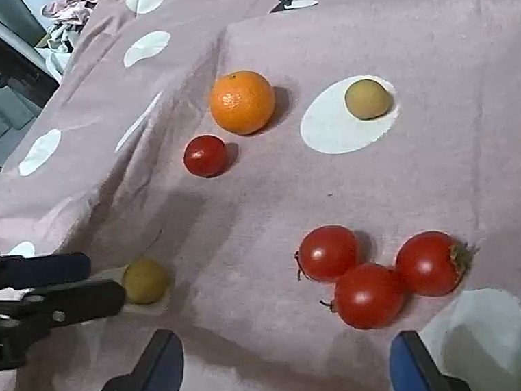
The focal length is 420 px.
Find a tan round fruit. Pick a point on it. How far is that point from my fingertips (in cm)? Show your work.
Where the fingertips would meet: pixel (294, 348), depth: about 12.9 cm
Tan round fruit: pixel (365, 97), depth: about 24.6 cm
Ahead = object depth - fingertip depth = 24.6 - 12.9 = 11.7 cm
Right of the fingertips: about 4.5 cm
Down from the fingertips: about -11.9 cm
Total distance = sqrt(ahead^2 + right^2 + down^2) = sqrt(11.7^2 + 4.5^2 + (-11.9)^2) = 17.3 cm
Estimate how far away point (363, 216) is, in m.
0.219
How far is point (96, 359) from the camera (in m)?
0.212
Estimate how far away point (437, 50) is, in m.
0.257
